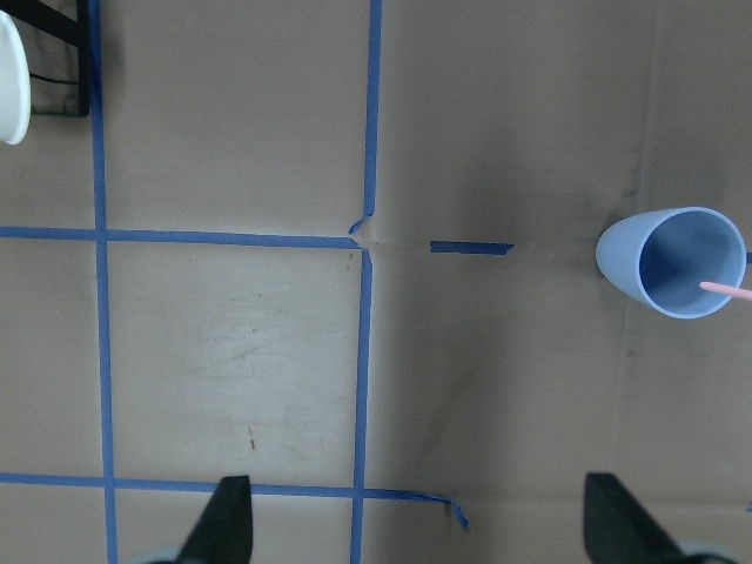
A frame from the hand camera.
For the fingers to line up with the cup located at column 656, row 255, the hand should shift 23cm right.
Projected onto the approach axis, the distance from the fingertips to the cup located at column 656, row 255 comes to 32cm.
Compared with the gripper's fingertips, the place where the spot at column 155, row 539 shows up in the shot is lower.
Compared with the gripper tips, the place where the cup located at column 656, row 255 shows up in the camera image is higher.
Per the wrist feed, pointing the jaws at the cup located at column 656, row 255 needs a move up.
